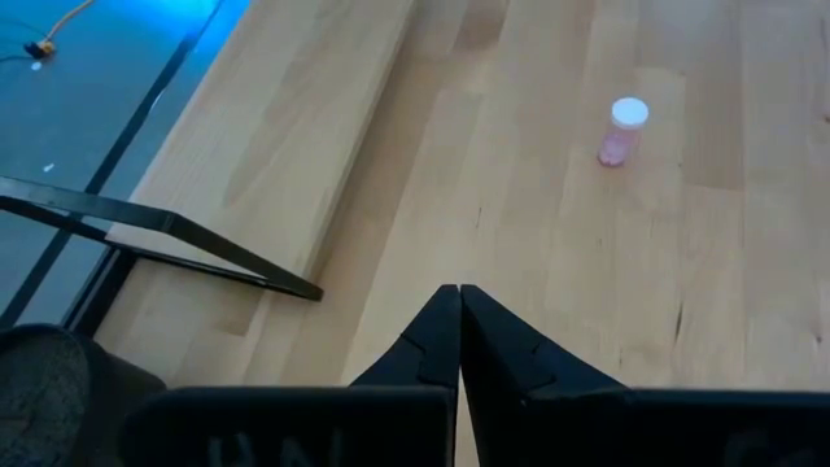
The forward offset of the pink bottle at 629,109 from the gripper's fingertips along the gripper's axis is 9.6 inches.
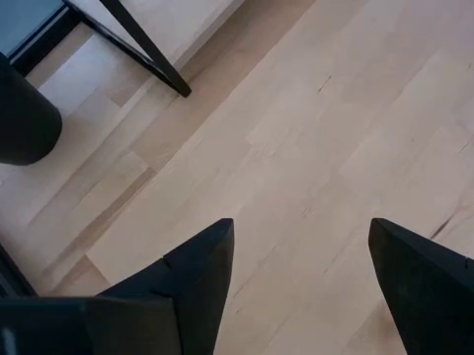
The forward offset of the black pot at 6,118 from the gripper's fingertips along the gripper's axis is 7.9 inches.
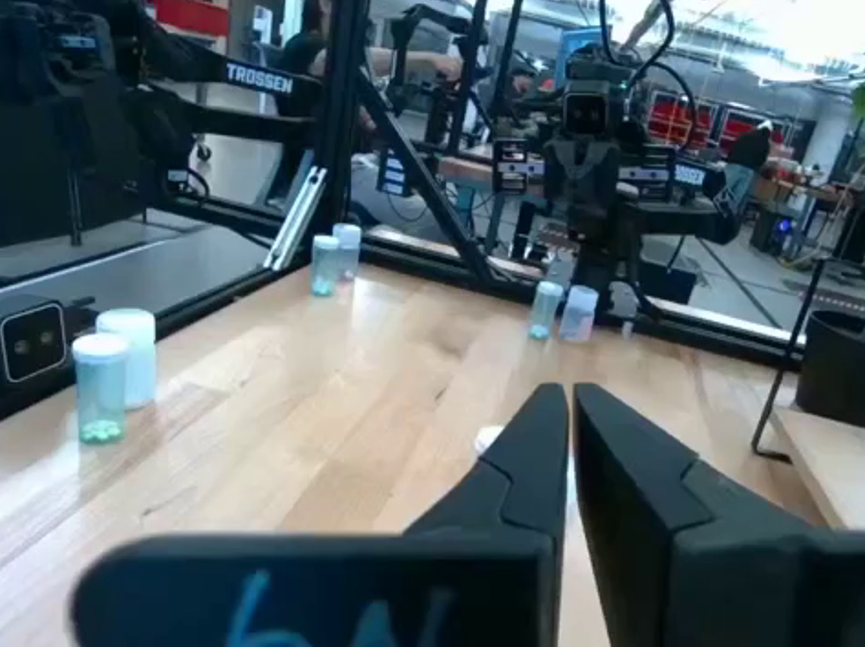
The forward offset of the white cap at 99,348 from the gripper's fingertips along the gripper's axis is 8.4 inches.
